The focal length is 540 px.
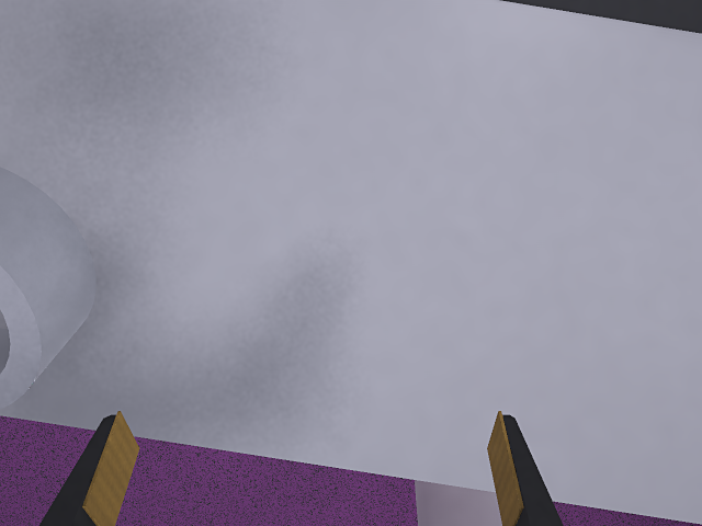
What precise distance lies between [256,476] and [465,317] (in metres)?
1.083

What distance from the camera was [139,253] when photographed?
247mm

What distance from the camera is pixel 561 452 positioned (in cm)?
29.4

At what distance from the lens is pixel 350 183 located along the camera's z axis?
22.7 cm

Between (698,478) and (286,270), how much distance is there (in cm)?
25.4

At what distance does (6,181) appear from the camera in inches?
8.82

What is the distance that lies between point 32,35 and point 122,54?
34 millimetres

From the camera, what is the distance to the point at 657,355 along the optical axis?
26.2 cm

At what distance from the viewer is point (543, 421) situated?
285 mm

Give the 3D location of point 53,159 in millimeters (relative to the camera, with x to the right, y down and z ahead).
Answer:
(-125, -43, 227)

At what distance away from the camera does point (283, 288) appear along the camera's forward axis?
0.253 meters

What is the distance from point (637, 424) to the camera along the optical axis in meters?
0.283

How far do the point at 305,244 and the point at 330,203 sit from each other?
0.023m

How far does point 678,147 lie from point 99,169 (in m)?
0.236

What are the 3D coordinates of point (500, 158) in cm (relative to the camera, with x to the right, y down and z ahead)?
(6.0, -4.2, 22.0)

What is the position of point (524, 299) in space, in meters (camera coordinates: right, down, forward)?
(0.080, 0.017, 0.251)

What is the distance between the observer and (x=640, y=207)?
0.228 meters
